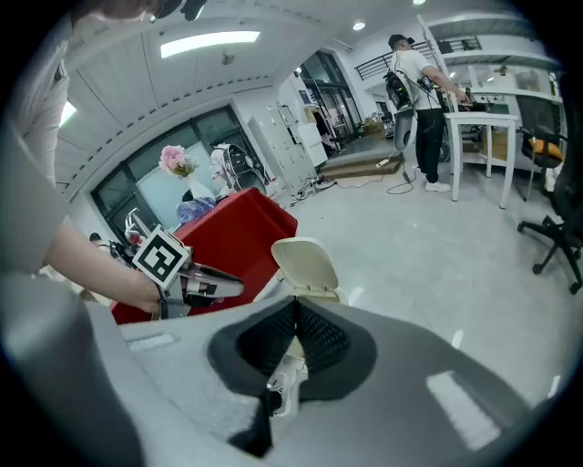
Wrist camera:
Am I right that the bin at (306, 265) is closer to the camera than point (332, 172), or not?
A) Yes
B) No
A
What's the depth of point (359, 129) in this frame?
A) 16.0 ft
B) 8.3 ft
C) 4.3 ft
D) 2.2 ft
A
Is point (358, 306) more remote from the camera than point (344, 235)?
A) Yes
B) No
B
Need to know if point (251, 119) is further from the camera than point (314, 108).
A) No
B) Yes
A
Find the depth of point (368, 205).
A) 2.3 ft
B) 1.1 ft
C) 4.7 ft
C
